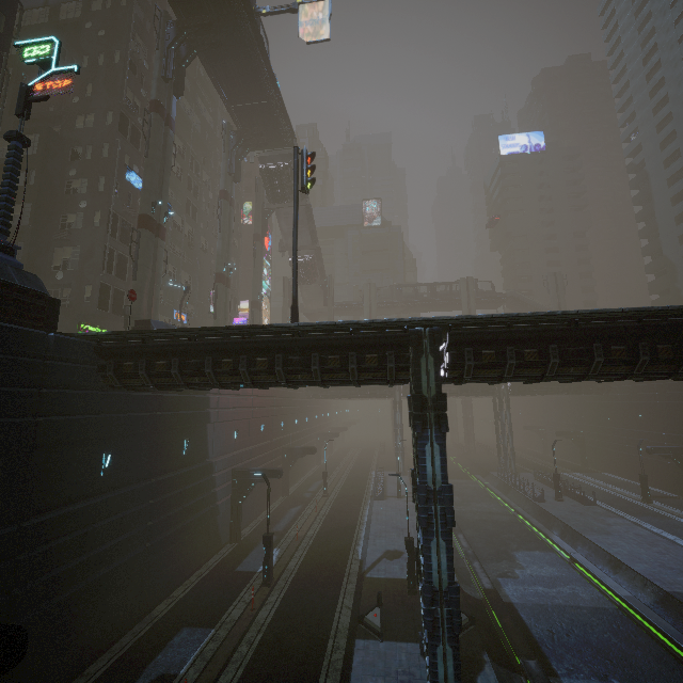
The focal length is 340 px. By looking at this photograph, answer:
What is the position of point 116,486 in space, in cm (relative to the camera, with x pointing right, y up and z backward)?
(-946, -609, -1438)

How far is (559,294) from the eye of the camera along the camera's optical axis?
182 ft

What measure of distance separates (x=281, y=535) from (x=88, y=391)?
58.9ft

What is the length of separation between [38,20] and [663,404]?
7043 centimetres

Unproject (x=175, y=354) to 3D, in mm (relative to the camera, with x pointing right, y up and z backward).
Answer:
(-6325, -508, -13016)

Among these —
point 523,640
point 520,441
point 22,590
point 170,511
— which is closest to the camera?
point 22,590

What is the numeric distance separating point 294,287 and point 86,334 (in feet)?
27.4

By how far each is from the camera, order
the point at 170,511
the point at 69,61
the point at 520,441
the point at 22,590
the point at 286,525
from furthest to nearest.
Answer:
the point at 520,441, the point at 69,61, the point at 286,525, the point at 170,511, the point at 22,590

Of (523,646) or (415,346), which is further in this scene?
(523,646)

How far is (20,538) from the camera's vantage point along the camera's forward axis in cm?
1048

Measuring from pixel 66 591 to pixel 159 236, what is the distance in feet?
67.5

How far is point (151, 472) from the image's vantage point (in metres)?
16.5

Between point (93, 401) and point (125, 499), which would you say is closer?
point (93, 401)

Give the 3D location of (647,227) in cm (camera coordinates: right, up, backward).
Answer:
(4868, 1810, -5438)

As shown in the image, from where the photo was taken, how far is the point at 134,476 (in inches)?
607

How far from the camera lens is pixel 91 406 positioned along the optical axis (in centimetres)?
1304

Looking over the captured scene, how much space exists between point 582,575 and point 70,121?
49.9 metres

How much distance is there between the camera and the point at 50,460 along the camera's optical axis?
11.6 m

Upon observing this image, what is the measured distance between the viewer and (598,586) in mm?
19141

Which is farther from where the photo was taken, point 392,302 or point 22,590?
point 392,302

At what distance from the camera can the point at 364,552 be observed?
2192cm

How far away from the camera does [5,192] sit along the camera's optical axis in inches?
461

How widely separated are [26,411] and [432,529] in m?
13.4
